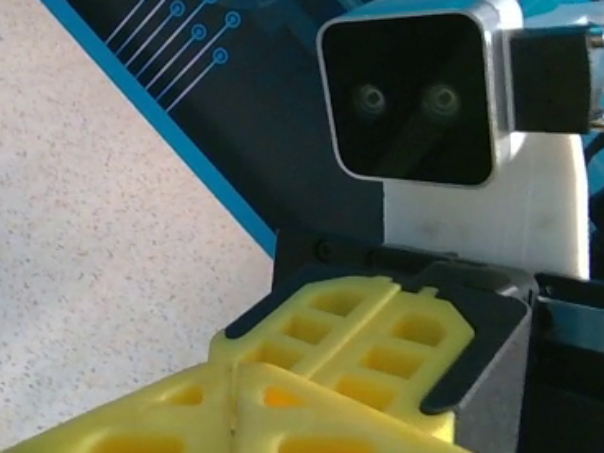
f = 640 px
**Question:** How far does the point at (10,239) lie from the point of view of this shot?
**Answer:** 42.7 cm.

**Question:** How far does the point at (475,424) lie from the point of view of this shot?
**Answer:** 11.2 cm.

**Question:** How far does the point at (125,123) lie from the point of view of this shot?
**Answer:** 63.5 cm.

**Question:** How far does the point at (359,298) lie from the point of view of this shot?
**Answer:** 13.9 cm.

